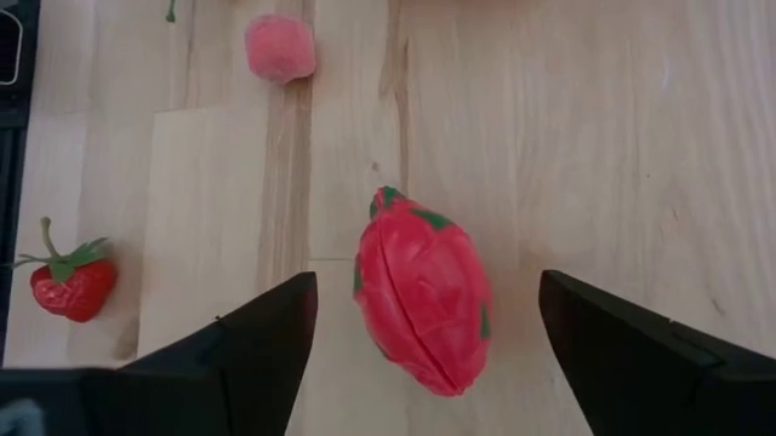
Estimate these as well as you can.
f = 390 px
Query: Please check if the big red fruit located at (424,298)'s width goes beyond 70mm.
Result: No
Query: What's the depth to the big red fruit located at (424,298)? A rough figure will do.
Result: 124mm or so.
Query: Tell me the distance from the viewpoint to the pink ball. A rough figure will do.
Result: The depth is 174mm.
